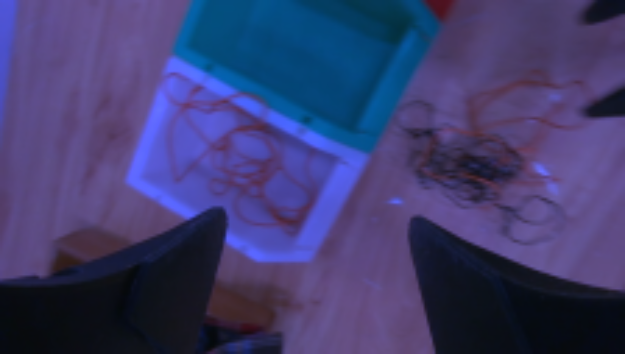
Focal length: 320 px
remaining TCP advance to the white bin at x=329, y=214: 3.3 inches.
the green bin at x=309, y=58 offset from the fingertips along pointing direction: 8.2 inches.
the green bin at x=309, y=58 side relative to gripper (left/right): Left.
